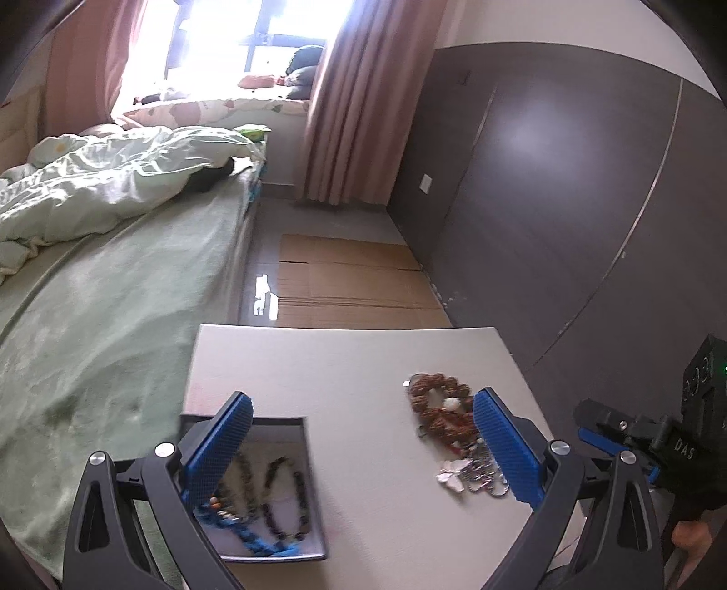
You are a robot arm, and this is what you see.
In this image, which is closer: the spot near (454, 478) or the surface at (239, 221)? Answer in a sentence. Between the spot near (454, 478) and the surface at (239, 221), the lens is nearest to the spot near (454, 478).
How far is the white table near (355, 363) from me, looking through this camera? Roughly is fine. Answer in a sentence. From the viewpoint of this photo, the white table near (355, 363) is 33 cm away.
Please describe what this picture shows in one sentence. Two gripper fingers with blue pads reach over a pale table holding an open box and some beaded jewellery, in a bedroom with a bed, a bright window and a dark panelled wall.
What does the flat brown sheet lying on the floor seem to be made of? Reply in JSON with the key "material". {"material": "cardboard"}
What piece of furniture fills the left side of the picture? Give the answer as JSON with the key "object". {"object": "bed"}
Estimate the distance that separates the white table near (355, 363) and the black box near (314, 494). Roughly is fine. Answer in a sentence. The distance of the white table near (355, 363) from the black box near (314, 494) is about 18 cm.
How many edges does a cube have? Twelve edges
